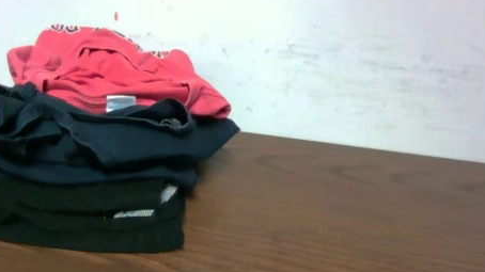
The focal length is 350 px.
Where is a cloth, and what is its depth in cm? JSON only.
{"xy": [83, 64], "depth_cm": 41.2}
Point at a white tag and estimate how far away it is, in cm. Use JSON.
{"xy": [118, 101], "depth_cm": 37.1}
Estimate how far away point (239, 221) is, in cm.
40.0
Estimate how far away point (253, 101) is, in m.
0.592
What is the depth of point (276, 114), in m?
0.600
